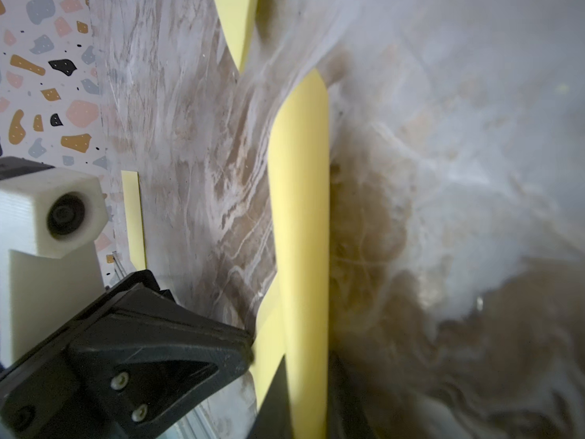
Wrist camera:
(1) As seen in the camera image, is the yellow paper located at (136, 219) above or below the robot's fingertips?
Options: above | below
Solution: above
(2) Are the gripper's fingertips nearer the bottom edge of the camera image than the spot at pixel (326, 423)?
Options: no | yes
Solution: no
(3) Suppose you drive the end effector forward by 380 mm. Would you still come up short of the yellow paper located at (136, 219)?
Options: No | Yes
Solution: No
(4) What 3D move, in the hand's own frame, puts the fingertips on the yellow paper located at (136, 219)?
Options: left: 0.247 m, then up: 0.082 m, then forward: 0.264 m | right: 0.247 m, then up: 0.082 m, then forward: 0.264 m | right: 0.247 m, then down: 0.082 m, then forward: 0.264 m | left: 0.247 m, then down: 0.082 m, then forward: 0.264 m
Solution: left: 0.247 m, then down: 0.082 m, then forward: 0.264 m
